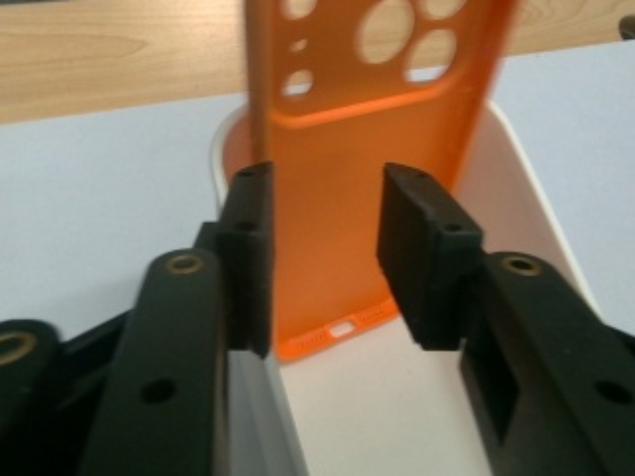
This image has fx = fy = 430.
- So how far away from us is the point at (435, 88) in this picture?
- approx. 13.7 cm
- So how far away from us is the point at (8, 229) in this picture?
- approx. 18.1 cm
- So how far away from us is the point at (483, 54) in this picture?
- approx. 13.0 cm
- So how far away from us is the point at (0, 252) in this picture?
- approx. 17.7 cm
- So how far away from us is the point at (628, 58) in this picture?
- approx. 32.4 cm
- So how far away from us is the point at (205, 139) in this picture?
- approx. 22.0 cm
